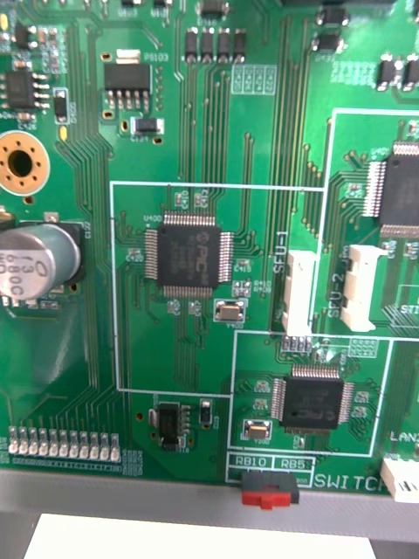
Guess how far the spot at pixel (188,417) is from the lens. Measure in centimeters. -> 6.3 centimeters
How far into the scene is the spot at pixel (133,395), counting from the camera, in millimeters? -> 62 millimeters
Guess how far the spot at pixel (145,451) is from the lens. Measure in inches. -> 2.6 inches
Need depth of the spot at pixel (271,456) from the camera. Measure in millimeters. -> 64 millimeters
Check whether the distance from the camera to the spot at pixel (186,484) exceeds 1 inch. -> yep
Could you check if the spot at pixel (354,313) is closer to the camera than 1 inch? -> nope
